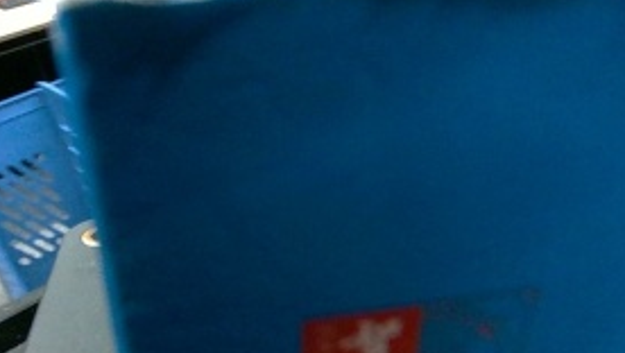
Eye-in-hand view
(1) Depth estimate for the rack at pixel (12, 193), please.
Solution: 13.2 inches.
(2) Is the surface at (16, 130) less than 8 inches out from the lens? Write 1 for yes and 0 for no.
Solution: 0
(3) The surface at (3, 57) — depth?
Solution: 71.4 inches.
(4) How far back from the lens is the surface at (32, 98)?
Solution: 13.4 inches.
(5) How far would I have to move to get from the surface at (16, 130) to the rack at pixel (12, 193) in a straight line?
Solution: 1.8 inches.
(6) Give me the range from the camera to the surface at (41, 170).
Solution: 13.8 inches.
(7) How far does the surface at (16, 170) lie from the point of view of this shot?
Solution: 13.3 inches.
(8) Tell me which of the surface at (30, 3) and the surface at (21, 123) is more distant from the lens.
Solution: The surface at (30, 3).
